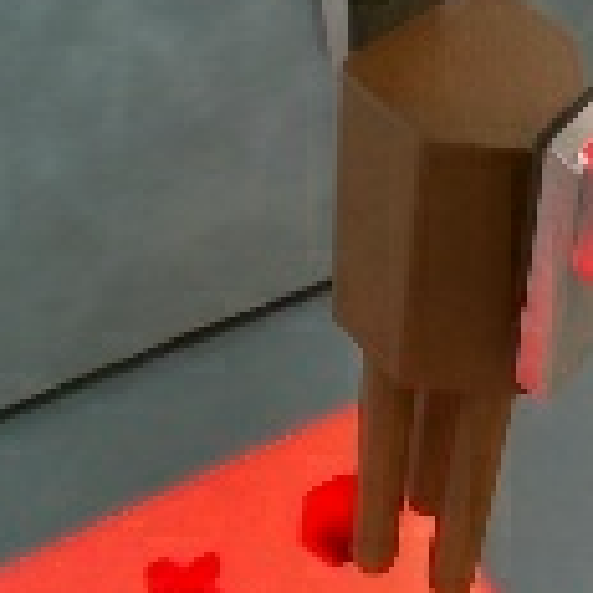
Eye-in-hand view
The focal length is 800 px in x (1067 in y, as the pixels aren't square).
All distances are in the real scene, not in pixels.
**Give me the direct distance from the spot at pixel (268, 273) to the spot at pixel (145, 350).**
around 7.5 cm

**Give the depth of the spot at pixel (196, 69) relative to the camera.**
around 45.5 cm

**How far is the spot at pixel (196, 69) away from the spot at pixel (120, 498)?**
around 17.7 cm

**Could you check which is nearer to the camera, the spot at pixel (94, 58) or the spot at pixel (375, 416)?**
the spot at pixel (375, 416)

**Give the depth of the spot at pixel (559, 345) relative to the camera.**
around 12.1 cm

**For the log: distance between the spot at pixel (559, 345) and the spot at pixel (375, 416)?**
around 4.8 cm

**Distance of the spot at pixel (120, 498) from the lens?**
around 40.6 cm

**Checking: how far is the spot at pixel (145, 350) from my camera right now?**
around 45.1 cm

